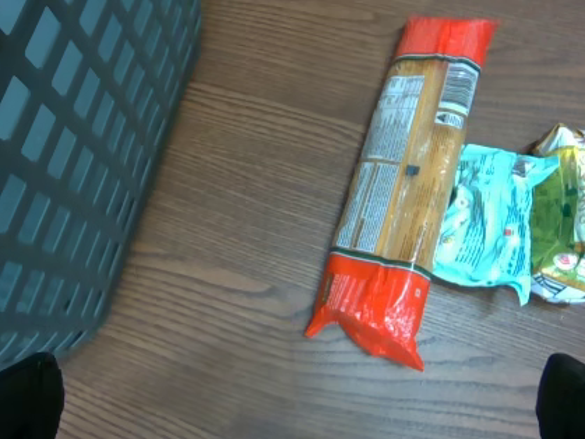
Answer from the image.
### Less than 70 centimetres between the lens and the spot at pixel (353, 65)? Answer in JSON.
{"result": true}

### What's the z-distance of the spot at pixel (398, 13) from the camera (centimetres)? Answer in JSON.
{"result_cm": 44.3}

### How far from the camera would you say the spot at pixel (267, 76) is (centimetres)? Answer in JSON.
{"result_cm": 43.0}

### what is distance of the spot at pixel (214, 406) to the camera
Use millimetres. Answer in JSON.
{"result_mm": 348}

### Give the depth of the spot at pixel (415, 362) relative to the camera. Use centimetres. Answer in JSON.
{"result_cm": 32.0}

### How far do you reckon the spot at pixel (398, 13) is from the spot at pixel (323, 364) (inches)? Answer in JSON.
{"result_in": 13.3}

